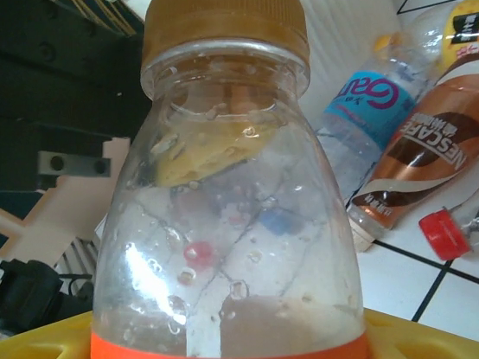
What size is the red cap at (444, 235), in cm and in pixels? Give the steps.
Actual size ≈ 3.1 cm
Edges: (430, 214), (458, 256)
Size in the image = sqrt((458 - 430)^2 + (256 - 214)^2) = 50 px
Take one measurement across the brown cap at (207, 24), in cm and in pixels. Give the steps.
Actual size ≈ 3.8 cm
Edges: (145, 26), (304, 23)
Size in the image = sqrt((304 - 145)^2 + (26 - 23)^2) = 159 px
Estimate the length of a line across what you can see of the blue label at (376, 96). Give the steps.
Actual size ≈ 4.6 cm
Edges: (357, 126), (388, 80)
Size in the image = sqrt((388 - 357)^2 + (126 - 80)^2) = 55 px
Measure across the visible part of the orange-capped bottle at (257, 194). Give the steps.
Actual size ≈ 5.0 cm
Edges: (114, 194), (337, 194)
Size in the image = 337 - 114 = 223 px
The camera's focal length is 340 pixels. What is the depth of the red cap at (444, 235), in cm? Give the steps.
Depth = focal length * actual size / size in the image = 340 * 3.1 / 50 = 21.1 cm
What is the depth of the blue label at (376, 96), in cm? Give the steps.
Depth = focal length * actual size / size in the image = 340 * 4.6 / 55 = 28.4 cm
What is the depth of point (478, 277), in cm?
21.8
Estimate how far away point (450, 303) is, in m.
0.220
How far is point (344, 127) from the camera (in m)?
0.300
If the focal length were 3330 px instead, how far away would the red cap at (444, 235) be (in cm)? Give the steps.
Depth = focal length * actual size / size in the image = 3330 * 3.1 / 50 = 206.5 cm
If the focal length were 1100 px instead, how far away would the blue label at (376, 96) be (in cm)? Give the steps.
Depth = focal length * actual size / size in the image = 1100 * 4.6 / 55 = 92.0 cm
